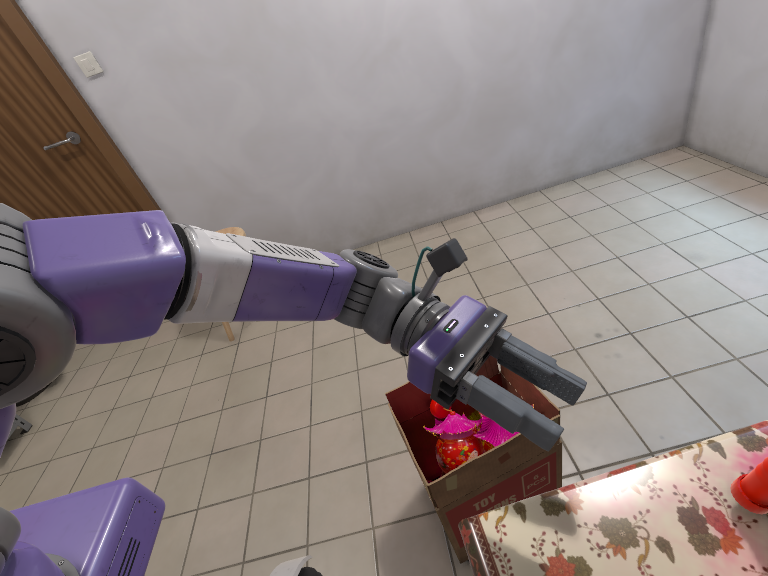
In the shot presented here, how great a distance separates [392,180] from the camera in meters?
2.128

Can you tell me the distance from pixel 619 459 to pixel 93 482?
186.7cm

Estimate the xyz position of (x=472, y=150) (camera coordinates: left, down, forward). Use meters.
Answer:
(-0.477, -0.742, 2.087)

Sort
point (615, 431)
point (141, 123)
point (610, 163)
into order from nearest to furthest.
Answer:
point (615, 431), point (141, 123), point (610, 163)

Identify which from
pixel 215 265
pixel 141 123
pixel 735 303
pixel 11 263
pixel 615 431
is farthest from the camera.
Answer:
pixel 141 123

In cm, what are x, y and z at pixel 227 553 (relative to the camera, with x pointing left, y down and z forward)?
(47.1, 80.0, 116.6)

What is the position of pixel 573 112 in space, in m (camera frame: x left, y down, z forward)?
(-0.998, -0.924, 2.037)

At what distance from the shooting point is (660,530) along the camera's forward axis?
0.326 metres

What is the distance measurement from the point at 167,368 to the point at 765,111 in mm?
3042

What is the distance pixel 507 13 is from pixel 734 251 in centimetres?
138.4

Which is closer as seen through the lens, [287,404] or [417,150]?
[287,404]

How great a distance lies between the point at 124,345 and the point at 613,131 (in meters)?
3.001

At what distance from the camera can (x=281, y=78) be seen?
69.91 inches

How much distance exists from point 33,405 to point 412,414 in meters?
2.193

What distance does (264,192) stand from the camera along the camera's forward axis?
207.6 centimetres

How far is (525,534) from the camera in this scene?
35.0 centimetres

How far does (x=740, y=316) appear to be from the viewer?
130.0cm

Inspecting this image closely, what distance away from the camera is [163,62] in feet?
5.522

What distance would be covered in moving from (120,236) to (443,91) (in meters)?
1.957

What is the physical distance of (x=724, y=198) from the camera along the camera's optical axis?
5.837 feet

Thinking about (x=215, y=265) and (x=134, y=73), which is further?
(x=134, y=73)

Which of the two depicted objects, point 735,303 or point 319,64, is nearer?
point 735,303

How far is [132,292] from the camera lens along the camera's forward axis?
228 mm
